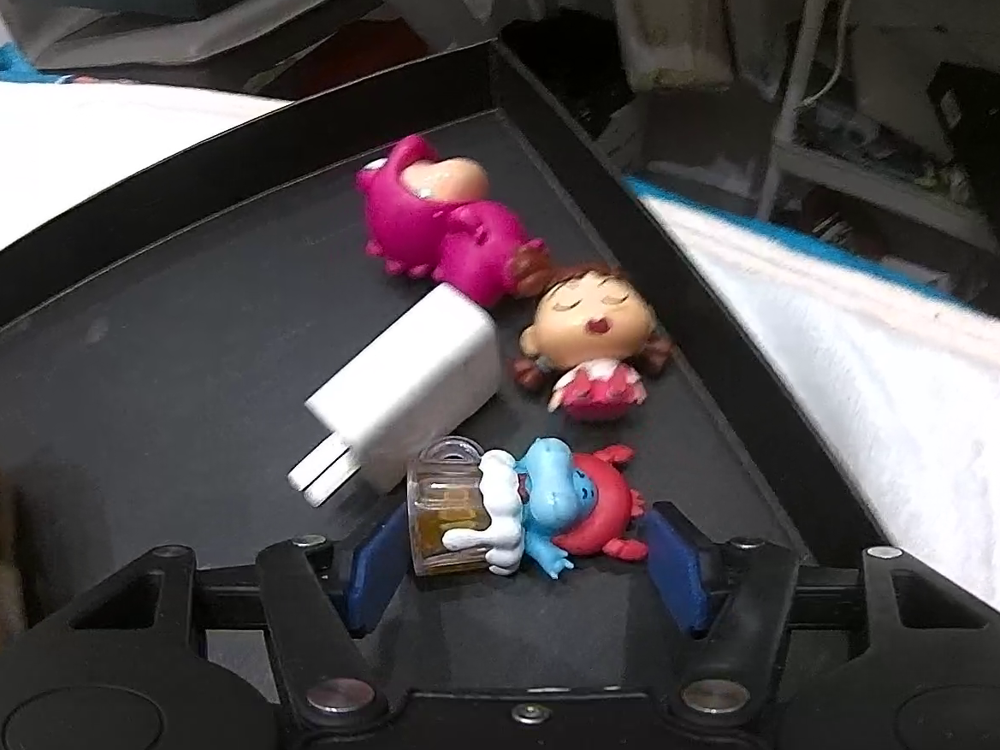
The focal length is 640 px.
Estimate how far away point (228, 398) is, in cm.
18.1
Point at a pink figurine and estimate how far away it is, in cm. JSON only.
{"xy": [433, 224], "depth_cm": 18.2}
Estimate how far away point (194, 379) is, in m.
0.185
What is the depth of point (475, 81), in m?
0.236
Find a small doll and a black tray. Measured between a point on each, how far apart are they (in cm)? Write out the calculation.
Small doll: at (594, 324), depth: about 15.5 cm
Black tray: at (138, 393), depth: about 18.3 cm
Difference across the image: about 14.8 cm
Depth difference = 18.3 - 15.5 = 2.8 cm
Total distance = sqrt(difference across the image^2 + depth difference^2) = sqrt(14.8^2 + 2.8^2) = 15.1 cm
